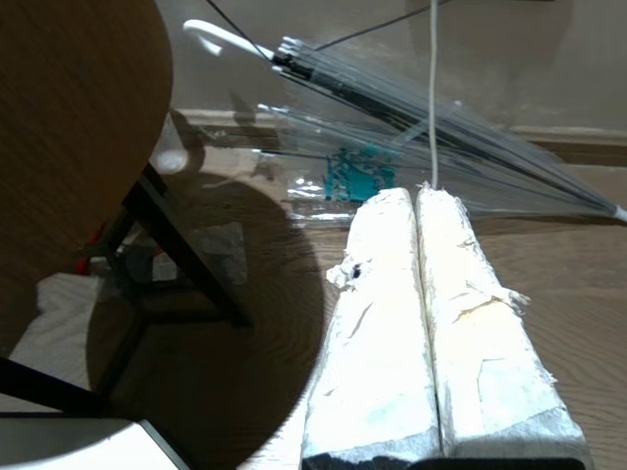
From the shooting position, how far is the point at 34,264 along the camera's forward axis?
13.14 inches

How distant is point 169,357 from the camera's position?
754 millimetres

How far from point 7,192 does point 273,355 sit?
1.624ft

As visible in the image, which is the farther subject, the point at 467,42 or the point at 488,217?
the point at 488,217

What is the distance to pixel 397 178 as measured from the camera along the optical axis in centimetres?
80.6

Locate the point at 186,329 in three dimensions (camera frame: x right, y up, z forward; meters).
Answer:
(-0.177, -0.135, 0.767)

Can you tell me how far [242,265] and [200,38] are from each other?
31.9 cm

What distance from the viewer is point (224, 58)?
2.387ft

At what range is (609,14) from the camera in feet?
1.862

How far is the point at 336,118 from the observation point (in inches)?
30.16

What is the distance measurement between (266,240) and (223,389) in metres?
0.223

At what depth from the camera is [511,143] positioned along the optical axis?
2.397ft

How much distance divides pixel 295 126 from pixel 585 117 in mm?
429

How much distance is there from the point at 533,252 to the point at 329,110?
0.370m

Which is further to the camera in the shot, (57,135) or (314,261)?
(314,261)

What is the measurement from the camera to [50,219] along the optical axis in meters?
0.321

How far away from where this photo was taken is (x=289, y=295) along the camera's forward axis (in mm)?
770

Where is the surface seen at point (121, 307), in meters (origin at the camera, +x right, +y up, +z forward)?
(-0.276, -0.106, 0.793)

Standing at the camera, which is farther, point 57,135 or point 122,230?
point 122,230

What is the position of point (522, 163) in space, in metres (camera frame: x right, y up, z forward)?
(0.303, 0.104, 0.737)

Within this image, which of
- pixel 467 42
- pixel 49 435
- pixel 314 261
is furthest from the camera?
pixel 314 261

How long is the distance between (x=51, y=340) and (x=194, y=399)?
234 mm

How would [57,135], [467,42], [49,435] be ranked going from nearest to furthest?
[57,135], [49,435], [467,42]
